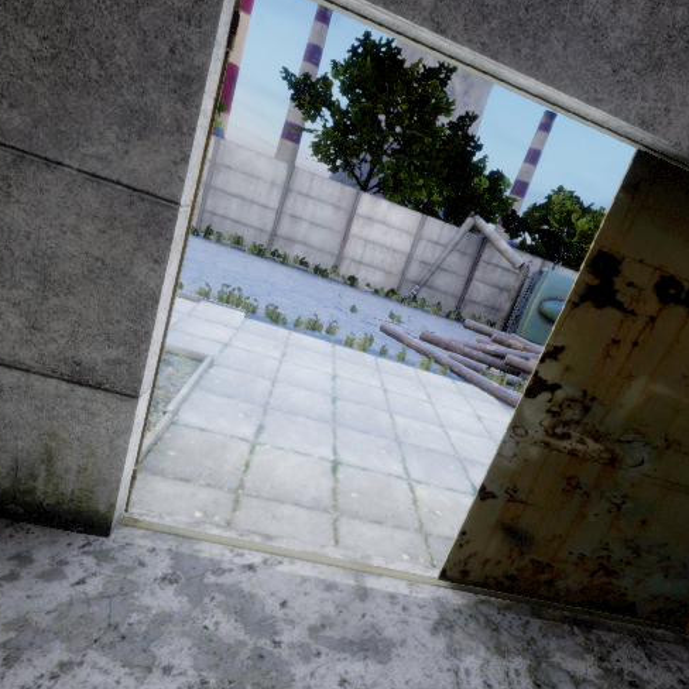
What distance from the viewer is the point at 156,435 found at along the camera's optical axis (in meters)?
4.86

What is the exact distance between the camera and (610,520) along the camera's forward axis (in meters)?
3.90

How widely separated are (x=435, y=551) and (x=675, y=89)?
435 cm

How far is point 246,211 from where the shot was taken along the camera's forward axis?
19.0 metres

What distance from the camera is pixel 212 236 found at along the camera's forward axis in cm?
1846

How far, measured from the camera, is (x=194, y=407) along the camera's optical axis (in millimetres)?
5911

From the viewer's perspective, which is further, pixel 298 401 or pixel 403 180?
pixel 403 180

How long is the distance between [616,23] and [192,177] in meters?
2.70

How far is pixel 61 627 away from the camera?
9.29ft

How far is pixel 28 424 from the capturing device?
3241 millimetres

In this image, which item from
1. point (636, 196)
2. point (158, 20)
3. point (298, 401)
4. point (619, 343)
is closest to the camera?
point (158, 20)

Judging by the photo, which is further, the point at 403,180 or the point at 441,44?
the point at 403,180

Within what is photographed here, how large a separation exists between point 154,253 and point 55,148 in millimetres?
735

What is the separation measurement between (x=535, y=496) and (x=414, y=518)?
1.63m

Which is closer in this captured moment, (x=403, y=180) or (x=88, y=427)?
(x=88, y=427)

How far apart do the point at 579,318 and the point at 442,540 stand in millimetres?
2849

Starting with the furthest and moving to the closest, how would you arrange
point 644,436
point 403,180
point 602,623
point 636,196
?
point 403,180, point 602,623, point 644,436, point 636,196

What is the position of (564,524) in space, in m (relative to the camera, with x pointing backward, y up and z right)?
(-3.90, -1.64, 2.00)

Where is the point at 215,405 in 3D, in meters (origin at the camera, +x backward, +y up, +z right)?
(-6.10, -0.82, -1.67)

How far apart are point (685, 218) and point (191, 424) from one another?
527 cm

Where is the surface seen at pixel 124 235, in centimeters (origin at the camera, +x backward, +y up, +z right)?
(-289, 66, -131)

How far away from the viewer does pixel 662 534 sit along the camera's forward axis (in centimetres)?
397

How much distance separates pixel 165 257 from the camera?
293 cm
